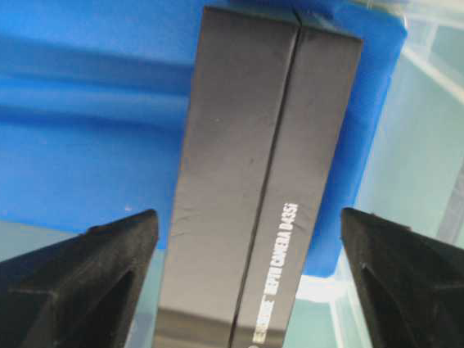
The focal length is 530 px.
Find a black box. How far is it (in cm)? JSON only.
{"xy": [326, 55], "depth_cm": 17.1}
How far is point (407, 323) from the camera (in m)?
0.109
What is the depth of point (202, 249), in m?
0.199
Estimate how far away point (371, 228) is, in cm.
12.9
